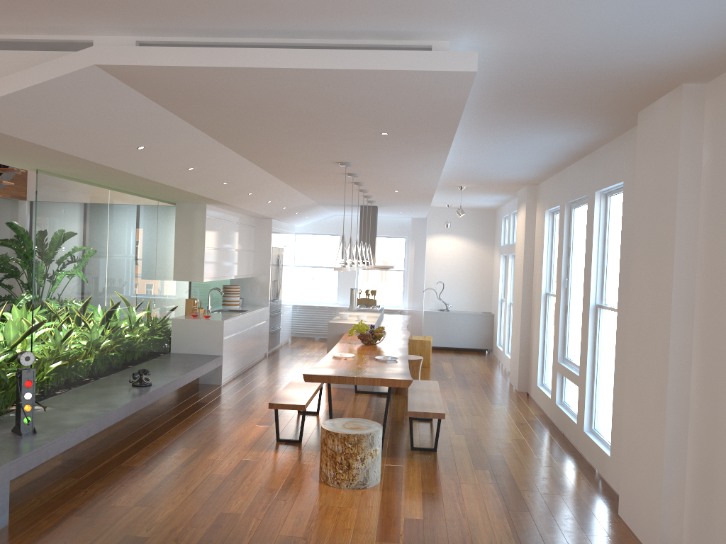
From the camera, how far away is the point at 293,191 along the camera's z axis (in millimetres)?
8288

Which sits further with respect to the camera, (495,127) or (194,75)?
(495,127)

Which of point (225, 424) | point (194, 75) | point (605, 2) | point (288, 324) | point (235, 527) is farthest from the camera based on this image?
point (288, 324)

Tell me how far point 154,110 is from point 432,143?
76.7 inches

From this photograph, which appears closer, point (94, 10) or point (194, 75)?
point (94, 10)

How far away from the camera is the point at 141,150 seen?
14.9 ft

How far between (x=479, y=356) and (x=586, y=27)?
8939mm

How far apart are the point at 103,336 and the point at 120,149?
252cm

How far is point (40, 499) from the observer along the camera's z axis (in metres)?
4.10

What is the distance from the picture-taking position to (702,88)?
11.5ft

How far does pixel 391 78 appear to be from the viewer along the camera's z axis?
118 inches

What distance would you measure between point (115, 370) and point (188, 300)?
2004mm

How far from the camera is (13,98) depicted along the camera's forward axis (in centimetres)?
308

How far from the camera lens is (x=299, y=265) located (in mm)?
13105

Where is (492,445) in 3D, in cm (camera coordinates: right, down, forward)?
(118, 159, 573)

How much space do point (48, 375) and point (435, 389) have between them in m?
3.51

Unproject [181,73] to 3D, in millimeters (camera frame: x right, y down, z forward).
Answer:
(-888, -972, 3072)

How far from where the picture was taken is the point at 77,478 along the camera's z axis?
4501 mm

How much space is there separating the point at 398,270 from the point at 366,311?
3.07 meters

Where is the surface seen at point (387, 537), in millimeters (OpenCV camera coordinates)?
(146, 1584, 3751)

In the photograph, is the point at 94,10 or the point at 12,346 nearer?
the point at 94,10

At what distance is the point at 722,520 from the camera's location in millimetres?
3116

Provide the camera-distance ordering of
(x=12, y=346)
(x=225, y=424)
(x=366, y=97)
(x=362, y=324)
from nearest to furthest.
(x=366, y=97) → (x=12, y=346) → (x=225, y=424) → (x=362, y=324)
